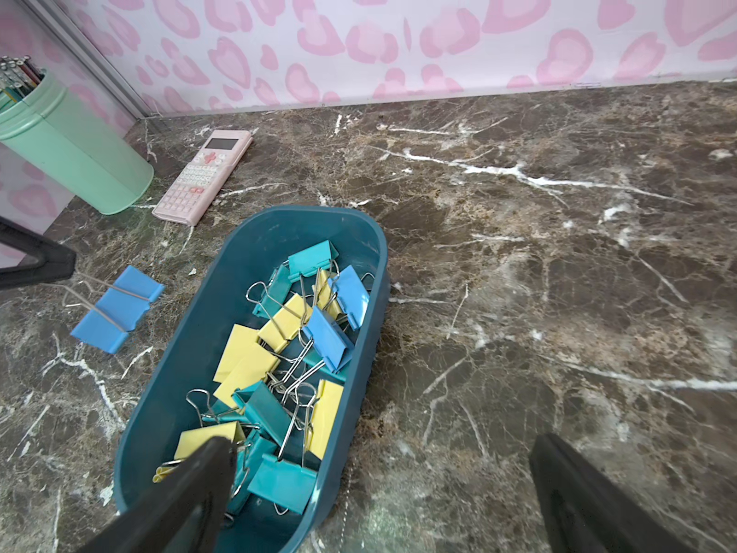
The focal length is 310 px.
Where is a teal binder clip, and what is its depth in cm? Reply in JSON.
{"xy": [315, 258], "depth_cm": 31.3}
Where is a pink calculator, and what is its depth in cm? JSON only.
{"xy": [193, 191], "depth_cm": 43.6}
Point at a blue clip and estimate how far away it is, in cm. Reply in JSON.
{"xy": [352, 296], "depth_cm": 27.6}
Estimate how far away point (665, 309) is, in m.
0.233
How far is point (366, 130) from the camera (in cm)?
42.5
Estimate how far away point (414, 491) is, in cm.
22.2
